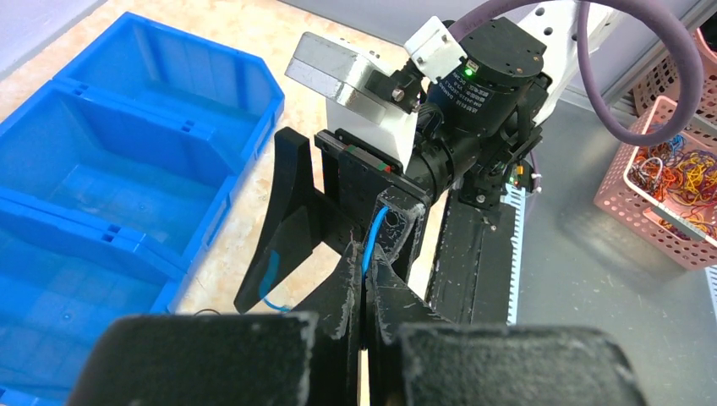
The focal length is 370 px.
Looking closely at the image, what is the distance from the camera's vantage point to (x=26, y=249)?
43.5cm

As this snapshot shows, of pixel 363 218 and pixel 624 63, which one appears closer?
pixel 363 218

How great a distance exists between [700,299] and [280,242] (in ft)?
2.378

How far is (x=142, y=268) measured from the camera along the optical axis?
0.397m

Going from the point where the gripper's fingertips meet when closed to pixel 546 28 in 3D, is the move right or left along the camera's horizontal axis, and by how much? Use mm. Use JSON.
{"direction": "right", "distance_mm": 149}

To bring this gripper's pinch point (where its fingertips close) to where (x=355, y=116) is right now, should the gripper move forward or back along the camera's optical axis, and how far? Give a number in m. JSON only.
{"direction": "forward", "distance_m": 0.042}

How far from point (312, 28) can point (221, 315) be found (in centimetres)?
80.8

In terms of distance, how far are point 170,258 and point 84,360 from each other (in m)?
0.148

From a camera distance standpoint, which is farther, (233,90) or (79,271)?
(233,90)

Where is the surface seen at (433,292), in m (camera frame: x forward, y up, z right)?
(0.519, -0.127, 0.098)

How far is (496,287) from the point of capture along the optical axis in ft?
1.765

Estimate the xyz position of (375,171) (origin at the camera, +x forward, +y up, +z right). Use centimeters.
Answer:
(19.4, 1.7, 0.6)

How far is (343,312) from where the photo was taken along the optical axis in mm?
79

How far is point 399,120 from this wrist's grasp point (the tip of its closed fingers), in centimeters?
6.9

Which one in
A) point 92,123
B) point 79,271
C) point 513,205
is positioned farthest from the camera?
point 513,205

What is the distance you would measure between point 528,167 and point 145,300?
63.5 cm

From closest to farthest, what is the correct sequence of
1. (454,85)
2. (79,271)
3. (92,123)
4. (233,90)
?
1. (454,85)
2. (79,271)
3. (92,123)
4. (233,90)

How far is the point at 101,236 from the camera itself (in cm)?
35.7

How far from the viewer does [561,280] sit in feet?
1.862

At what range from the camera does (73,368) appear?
38.9 centimetres

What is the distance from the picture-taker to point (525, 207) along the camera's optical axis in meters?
0.625

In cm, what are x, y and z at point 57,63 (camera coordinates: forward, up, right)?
(58.0, 22.3, -49.2)

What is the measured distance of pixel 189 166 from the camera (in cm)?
49.2

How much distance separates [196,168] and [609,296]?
648mm

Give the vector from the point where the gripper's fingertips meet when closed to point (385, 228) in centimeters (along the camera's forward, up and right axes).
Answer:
(3.8, 0.6, 1.1)

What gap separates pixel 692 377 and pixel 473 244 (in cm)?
36.7

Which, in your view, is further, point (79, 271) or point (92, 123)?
point (92, 123)
